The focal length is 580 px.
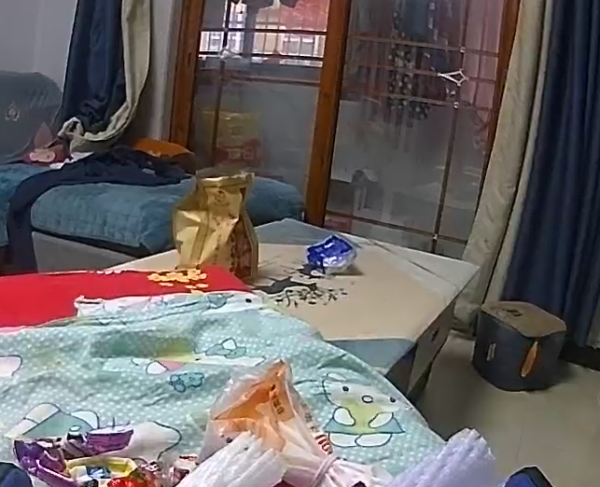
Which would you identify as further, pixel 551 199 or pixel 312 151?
pixel 312 151

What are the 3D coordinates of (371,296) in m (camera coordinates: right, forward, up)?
(0.166, 1.317, -0.120)

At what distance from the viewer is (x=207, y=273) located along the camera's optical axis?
32.63 inches

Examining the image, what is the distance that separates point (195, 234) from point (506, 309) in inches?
49.98

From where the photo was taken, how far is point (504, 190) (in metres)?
2.080

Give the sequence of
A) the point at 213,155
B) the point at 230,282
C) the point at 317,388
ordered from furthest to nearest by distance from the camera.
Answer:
the point at 213,155 → the point at 230,282 → the point at 317,388

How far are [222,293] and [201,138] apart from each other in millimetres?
2451

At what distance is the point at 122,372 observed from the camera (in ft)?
1.519

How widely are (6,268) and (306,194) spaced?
55.65 inches

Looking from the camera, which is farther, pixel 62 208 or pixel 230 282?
pixel 62 208

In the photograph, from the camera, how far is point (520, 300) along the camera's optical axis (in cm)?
207.6

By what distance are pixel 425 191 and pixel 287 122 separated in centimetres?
76.5

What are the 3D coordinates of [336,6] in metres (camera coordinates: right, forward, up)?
(0.177, 2.513, 1.106)

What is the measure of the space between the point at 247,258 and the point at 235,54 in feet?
6.339

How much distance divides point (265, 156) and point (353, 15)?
0.844 metres

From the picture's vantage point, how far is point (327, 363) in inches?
22.10

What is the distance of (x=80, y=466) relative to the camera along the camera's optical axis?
0.328 meters

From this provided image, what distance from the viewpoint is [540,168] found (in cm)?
202.1

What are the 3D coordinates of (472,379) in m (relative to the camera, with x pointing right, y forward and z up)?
(0.612, 1.914, -0.465)

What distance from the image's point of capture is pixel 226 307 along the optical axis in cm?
69.0

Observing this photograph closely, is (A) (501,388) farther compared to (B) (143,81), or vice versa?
(B) (143,81)

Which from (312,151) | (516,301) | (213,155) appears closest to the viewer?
(516,301)

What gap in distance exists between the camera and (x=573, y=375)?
2030 millimetres
